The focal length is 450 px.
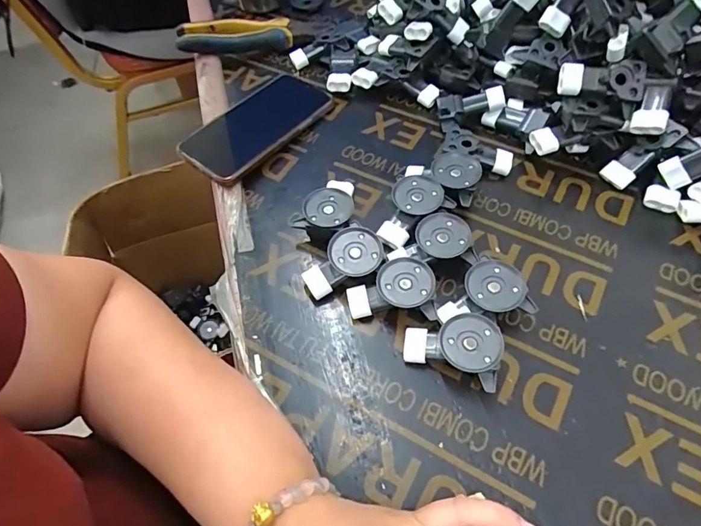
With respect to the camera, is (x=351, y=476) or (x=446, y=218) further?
(x=446, y=218)

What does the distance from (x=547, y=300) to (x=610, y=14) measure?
24.2 cm

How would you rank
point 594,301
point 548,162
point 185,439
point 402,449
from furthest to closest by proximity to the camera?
point 548,162, point 594,301, point 402,449, point 185,439

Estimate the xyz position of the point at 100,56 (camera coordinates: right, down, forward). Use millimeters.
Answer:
(-579, -477, 1025)

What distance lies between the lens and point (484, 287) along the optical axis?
337 millimetres

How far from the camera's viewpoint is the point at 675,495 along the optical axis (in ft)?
0.922

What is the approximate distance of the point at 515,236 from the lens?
1.290ft

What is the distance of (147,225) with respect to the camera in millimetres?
782

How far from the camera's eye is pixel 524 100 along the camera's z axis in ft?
1.499

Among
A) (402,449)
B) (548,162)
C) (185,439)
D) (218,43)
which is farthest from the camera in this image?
(218,43)

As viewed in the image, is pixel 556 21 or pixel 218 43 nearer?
pixel 556 21

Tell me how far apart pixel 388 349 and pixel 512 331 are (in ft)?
0.317

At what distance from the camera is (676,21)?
368 millimetres

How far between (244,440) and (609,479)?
9.13 inches

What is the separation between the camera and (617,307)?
1.153 feet

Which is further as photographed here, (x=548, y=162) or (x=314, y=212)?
(x=548, y=162)

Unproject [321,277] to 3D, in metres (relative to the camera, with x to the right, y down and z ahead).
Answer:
(-0.023, 0.012, 0.358)

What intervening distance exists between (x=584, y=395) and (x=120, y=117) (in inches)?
48.33

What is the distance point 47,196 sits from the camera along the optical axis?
1.607m

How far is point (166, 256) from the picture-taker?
0.870 meters

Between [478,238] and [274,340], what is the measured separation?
19.5 cm

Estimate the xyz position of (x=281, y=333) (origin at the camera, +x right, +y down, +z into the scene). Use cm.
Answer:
(-5.5, 5.5, 35.2)

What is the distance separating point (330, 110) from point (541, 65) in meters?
0.213
